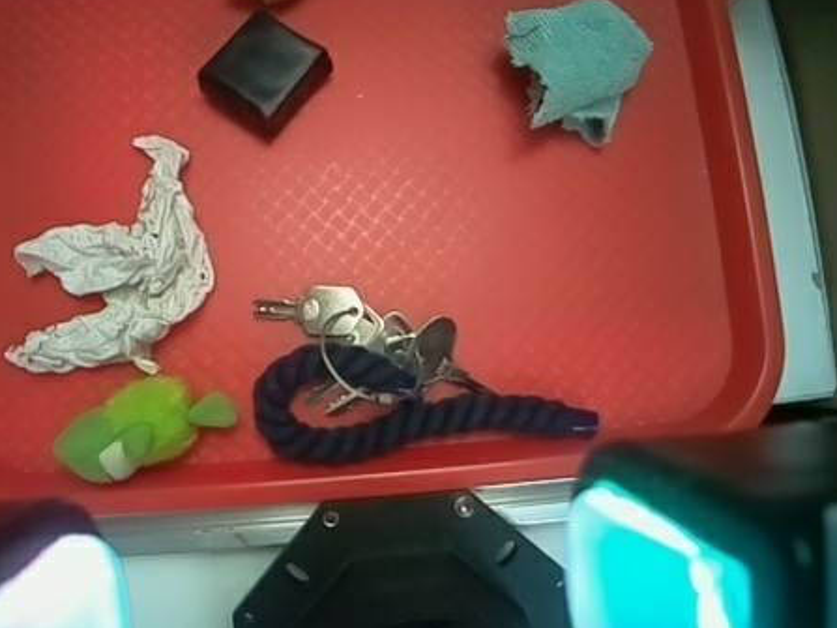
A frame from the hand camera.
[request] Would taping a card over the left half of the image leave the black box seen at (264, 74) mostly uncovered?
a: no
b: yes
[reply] a
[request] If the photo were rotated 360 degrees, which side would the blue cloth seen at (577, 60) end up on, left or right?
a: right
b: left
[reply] a
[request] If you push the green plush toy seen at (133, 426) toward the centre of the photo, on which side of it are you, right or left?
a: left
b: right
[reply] a
